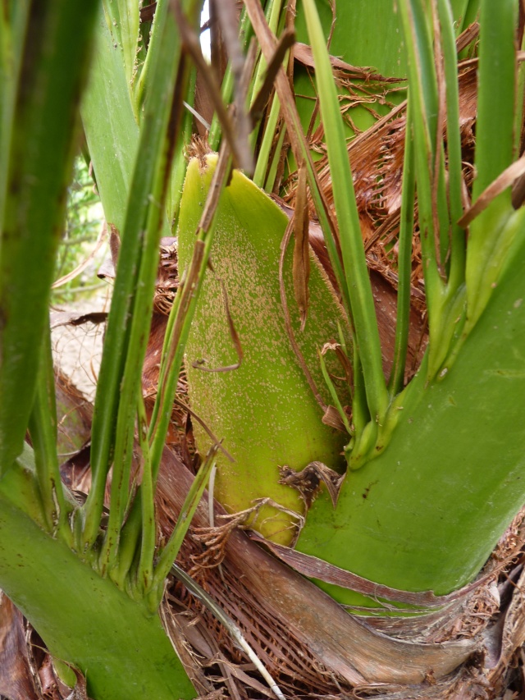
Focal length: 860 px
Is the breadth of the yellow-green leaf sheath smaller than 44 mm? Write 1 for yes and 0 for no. 0
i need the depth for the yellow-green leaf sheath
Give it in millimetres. The yellow-green leaf sheath appears at a camera distance of 547 mm.
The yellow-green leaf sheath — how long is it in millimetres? A ruler laid along the yellow-green leaf sheath would read about 250 mm.
